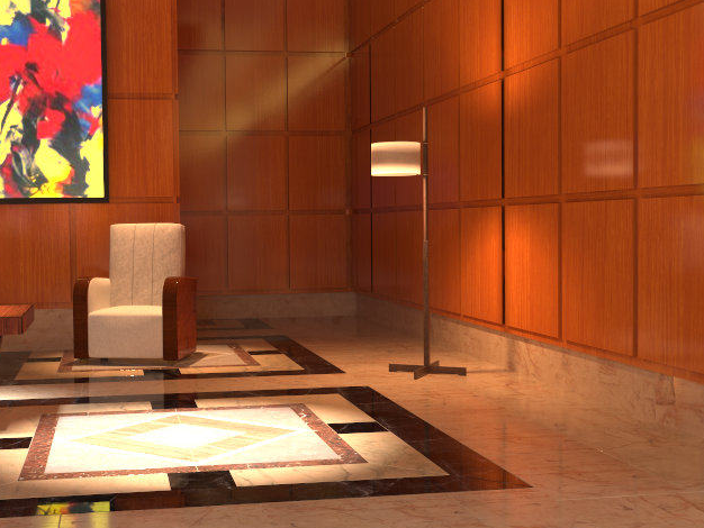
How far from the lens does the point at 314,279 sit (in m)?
10.2

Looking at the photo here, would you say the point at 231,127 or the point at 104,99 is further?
the point at 231,127

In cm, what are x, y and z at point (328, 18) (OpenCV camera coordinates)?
(-24, -249, 1011)

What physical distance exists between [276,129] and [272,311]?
6.06 feet

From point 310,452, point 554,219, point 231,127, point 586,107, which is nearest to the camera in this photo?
point 310,452

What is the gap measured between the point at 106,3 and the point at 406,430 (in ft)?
14.8

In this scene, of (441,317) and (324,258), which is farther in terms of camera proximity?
(324,258)

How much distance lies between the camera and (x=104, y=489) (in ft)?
11.5

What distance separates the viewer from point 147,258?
7.05 metres

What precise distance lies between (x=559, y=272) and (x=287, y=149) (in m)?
4.94

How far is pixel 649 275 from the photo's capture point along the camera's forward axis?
4720mm

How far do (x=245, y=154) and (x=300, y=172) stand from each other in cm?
59

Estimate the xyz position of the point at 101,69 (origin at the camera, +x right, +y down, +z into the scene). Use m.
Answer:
(-1.89, -1.48, 7.41)

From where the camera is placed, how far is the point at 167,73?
7.60 metres

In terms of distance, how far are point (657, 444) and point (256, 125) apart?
6.45 m

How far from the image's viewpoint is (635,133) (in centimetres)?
484

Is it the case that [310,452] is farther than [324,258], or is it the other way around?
[324,258]

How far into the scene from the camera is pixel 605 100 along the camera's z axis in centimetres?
508

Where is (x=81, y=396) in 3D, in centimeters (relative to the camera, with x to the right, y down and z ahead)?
(-151, 74, 546)

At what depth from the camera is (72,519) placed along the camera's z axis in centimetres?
315

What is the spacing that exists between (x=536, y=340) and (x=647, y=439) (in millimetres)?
1693

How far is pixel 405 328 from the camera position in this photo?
866 cm

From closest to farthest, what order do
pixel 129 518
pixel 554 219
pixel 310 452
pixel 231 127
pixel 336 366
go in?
pixel 129 518, pixel 310 452, pixel 554 219, pixel 336 366, pixel 231 127
